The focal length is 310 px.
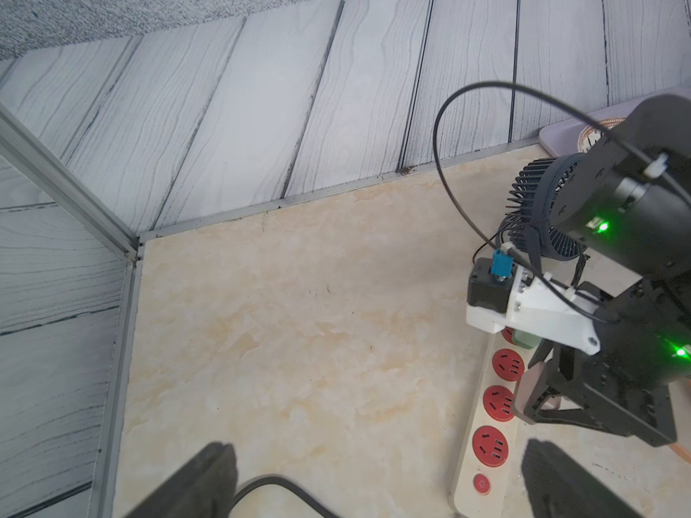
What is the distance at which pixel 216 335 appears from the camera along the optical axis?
444mm

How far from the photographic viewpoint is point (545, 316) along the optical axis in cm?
20.6

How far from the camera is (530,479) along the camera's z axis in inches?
3.20

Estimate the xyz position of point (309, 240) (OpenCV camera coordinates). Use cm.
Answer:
(-5.6, -2.7, 51.6)

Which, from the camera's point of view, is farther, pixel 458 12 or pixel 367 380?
pixel 458 12

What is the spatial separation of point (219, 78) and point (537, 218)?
445 millimetres

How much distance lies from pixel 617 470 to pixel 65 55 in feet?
2.442

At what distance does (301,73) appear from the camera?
1.497ft

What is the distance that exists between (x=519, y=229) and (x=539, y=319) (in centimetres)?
21.5

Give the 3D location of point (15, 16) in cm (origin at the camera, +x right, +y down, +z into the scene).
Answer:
(-32.9, -22.8, 35.4)

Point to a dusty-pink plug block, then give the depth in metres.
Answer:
(525, 400), 0.251 metres

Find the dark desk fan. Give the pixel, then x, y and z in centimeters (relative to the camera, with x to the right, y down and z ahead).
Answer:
(535,211), at (23.5, -5.4, 36.7)

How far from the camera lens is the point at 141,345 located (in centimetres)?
45.1

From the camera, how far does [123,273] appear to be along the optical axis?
0.558 m

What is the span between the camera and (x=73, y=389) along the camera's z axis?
0.412 m

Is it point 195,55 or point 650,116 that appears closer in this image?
point 650,116

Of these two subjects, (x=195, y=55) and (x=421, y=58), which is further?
(x=421, y=58)

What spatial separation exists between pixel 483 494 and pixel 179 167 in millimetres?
574

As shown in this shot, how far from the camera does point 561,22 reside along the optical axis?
0.478m
